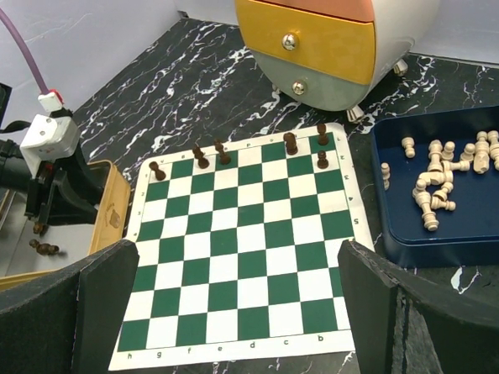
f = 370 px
Query: How far are the pincers' tips from the chessboard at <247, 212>? Reply in plain English.
Result: Measured from the fingertips, the chessboard is 35 centimeters away.
Query: From the tips of the fingers, how far forward along the approach axis is the blue tray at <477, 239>? Reply in plain English.
Result: The fingertips would come level with the blue tray after a forward move of 12 centimeters.
Query: How far left or right should I steer the arm to line up with the dark brown pawn at <321, 153>? Reply in plain English.
Result: The lateral shift required before the jaws line up with the dark brown pawn at <321, 153> is 10 centimeters right.
Query: What lateral correction lines the TCP up with the blue tray? Reply in plain English.
Result: Measured sideways from the fingers, the position of the blue tray is 23 centimeters right.
Query: What forward advance puts the fingertips level with the dark brown pawn at <321, 153>? Reply in plain English.
Result: The axial distance from the jaws to the dark brown pawn at <321, 153> is 29 centimeters.
